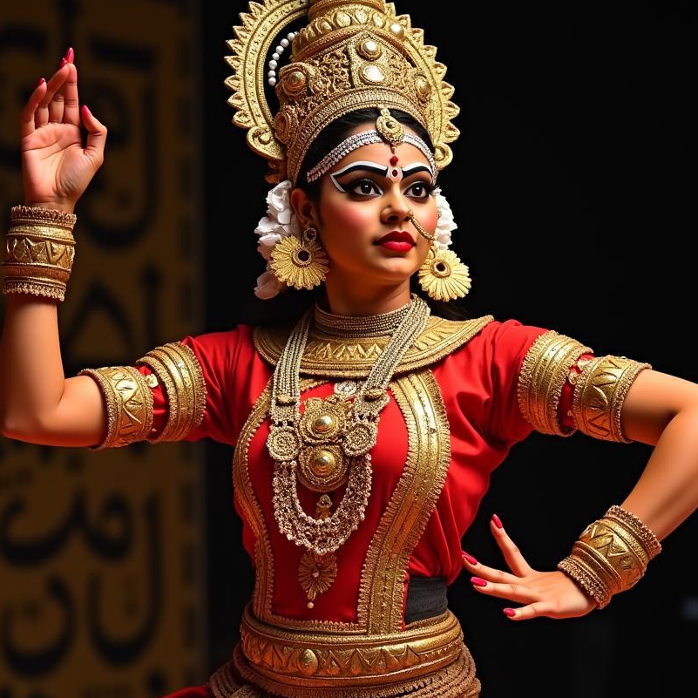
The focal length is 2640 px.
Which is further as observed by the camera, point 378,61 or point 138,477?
point 138,477

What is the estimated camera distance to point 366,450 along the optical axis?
4191 millimetres

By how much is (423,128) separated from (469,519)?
671mm

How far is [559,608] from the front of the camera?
13.0ft

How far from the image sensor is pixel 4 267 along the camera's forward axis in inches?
167

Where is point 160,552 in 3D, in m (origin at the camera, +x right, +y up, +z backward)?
(-0.61, -0.66, -8.49)

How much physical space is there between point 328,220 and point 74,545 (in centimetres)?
403

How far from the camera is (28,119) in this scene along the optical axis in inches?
171

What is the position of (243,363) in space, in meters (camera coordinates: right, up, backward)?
(-0.18, -0.03, -4.60)

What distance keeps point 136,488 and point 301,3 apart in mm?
3909

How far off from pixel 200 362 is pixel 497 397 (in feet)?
1.82

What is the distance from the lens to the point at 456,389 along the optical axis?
4.34 m

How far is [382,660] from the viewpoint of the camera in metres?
4.21

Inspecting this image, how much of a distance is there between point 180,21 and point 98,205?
655mm

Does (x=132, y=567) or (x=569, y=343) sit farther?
(x=132, y=567)

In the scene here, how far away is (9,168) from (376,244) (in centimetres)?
386

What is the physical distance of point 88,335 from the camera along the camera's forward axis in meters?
8.32

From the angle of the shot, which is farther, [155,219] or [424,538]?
[155,219]

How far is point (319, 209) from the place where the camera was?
4.46 metres

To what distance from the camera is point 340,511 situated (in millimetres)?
4211

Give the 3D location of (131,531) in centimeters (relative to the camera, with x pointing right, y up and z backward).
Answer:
(-70, -59, -843)
